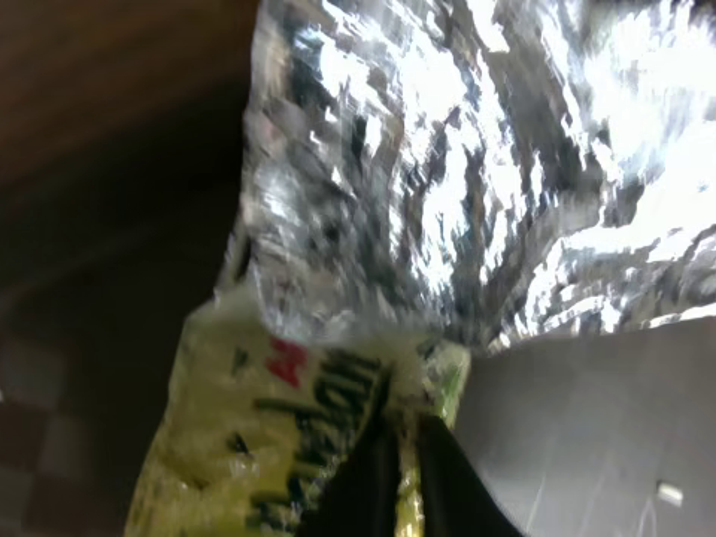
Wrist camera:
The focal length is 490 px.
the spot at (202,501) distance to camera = 9 cm
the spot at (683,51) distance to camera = 9 cm
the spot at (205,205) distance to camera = 10 cm
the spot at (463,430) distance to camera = 10 cm
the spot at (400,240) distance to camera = 10 cm
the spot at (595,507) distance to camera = 10 cm
